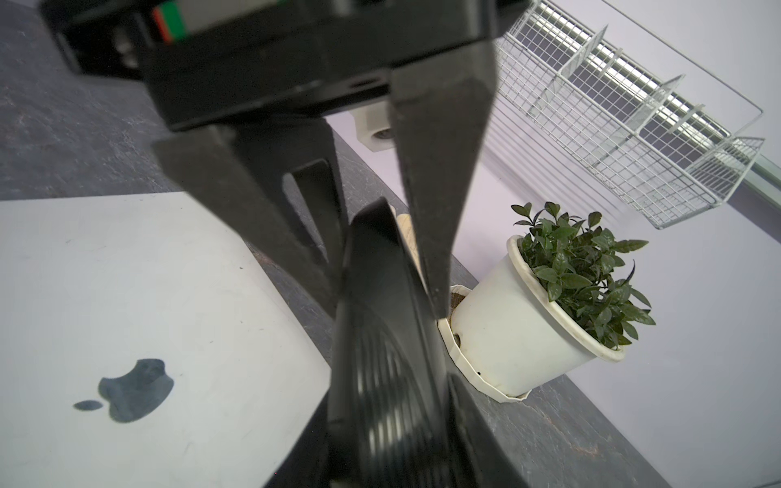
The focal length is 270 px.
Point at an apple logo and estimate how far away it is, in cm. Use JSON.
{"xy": [134, 393], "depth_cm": 15.3}
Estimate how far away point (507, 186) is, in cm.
50.8
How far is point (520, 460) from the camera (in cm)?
30.2
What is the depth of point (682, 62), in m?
0.380
